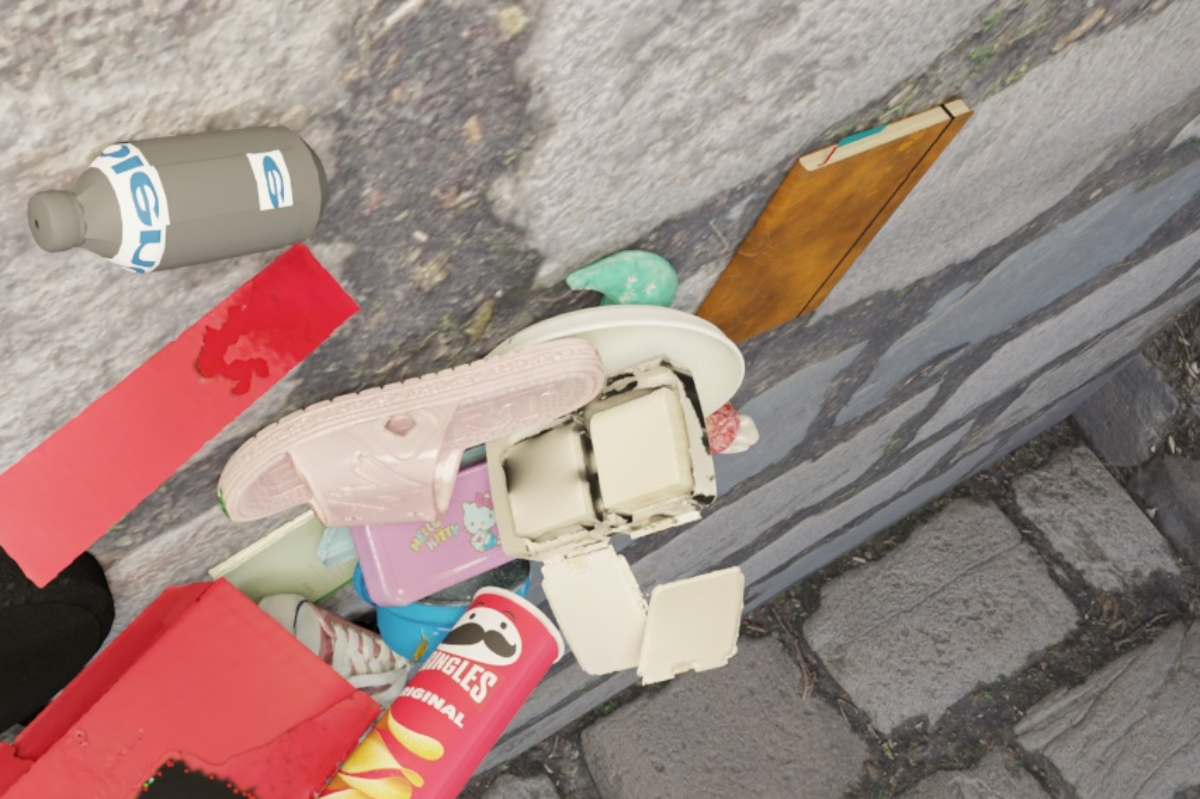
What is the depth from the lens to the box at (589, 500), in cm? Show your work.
Opposite edges: (622, 372), (700, 672)
True size parallel to the image plane ≈ 19.2 cm
Size in pixels = √((700 - 622)² + (672 - 372)²) = 310 px
Focal length ≈ 1290 px
Distance = focal length · true size / size in pixels = 1290 · 19.2 / 310 = 79.9 cm
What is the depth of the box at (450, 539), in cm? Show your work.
Opposite edges: (356, 578), (496, 516)
True size parallel to the image plane ≈ 10.8 cm
Size in pixels = √((496 - 356)² + (578 - 516)²) = 153 px
Distance = focal length · true size / size in pixels = 1290 · 10.8 / 153 = 91.1 cm
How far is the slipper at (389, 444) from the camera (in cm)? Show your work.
Opposite edges: (218, 485), (606, 380)
True size parallel to the image plane ≈ 23.3 cm
Size in pixels = √((606 - 218)² + (485 - 380)²) = 402 px
Distance = focal length · true size / size in pixels = 1290 · 23.3 / 402 = 74.8 cm
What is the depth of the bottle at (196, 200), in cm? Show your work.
Opposite edges: (28, 217), (326, 183)
True size parallel to the image plane ≈ 10.9 cm
Size in pixels = √((326 - 28)² + (217 - 183)²) = 300 px
Distance = focal length · true size / size in pixels = 1290 · 10.9 / 300 = 46.9 cm
